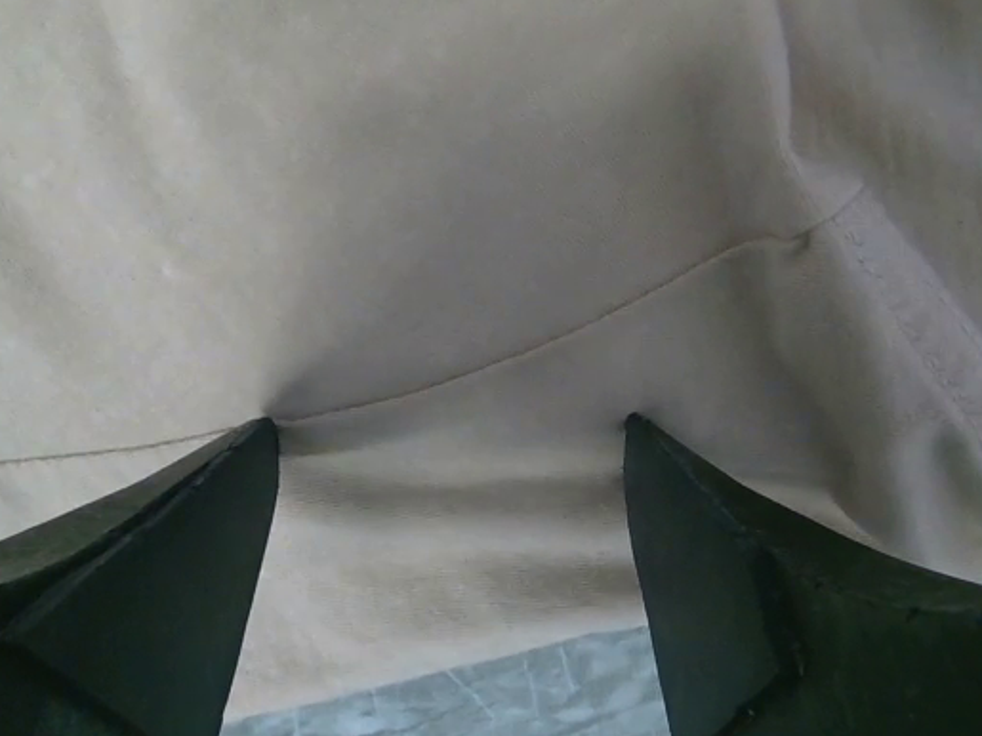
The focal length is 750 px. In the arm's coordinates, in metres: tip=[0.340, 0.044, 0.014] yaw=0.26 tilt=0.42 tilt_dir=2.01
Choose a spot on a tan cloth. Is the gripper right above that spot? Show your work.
Tan cloth: pixel (445, 184)
Going straight down, the gripper lands at: (450, 429)
Error right in the image ≈ 0.000 m
Error up in the image ≈ 0.051 m
Image right, in the arm's axes = (cos(yaw), sin(yaw)) = (cos(0.26), sin(0.26)) = (0.966, 0.257)
Image up, in the arm's axes = (-sin(yaw), cos(yaw)) = (-0.257, 0.966)
Move = error right × image right + error up × image up = 0.000 × (0.966, 0.257) + 0.051 × (-0.257, 0.966) = (-0.013, 0.049) m
New position = tip + move = (0.340, 0.044) + (-0.013, 0.049) = (0.327, 0.093) m
Length of the move = √((-0.013)² + 0.049²) = 0.051 m
Lined up (within 0.02 m)? 0.051 ≥ 0.02, so no
